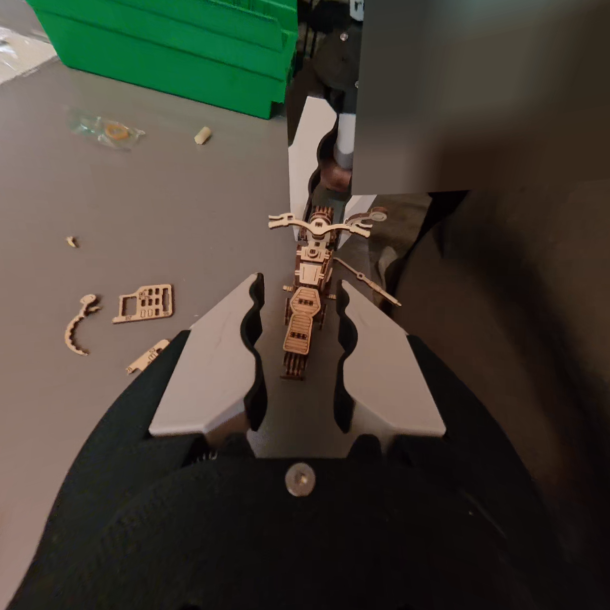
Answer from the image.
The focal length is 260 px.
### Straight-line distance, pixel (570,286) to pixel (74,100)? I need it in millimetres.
Roughly 494 millimetres in a straight line.

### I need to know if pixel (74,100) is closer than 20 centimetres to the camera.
No.

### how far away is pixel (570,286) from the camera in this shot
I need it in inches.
Its depth is about 5.5 inches.

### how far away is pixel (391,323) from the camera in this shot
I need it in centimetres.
9.8 centimetres, roughly.

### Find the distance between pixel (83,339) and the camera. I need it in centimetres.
Depth: 16.9 centimetres.

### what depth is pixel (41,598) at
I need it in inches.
Maybe 1.6 inches.

